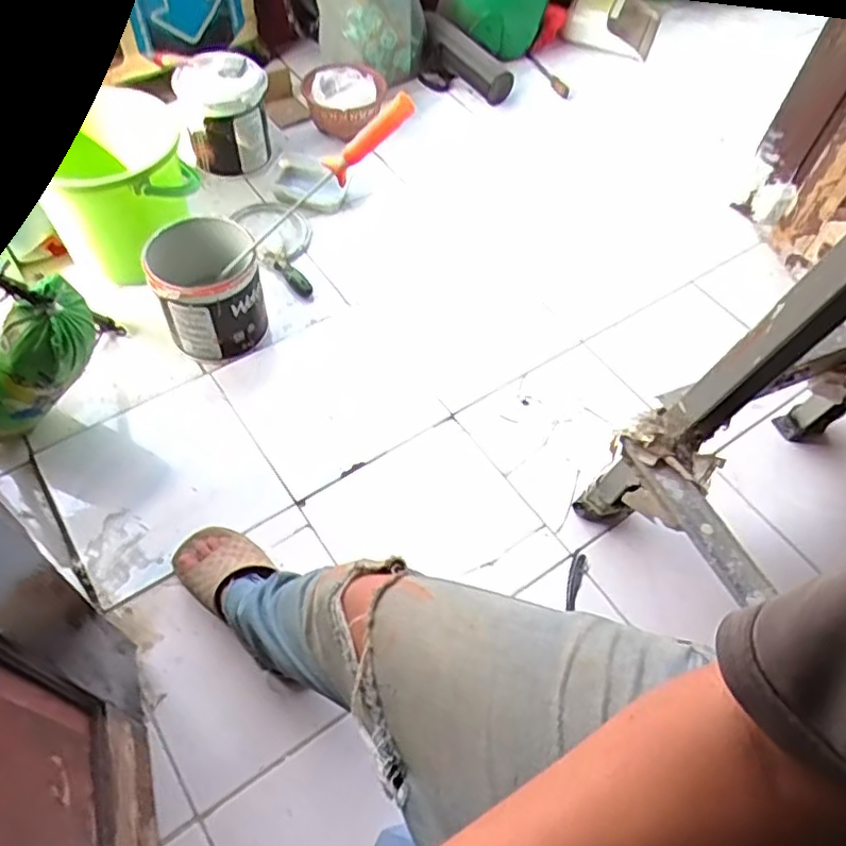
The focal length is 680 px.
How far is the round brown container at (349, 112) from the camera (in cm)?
168.5
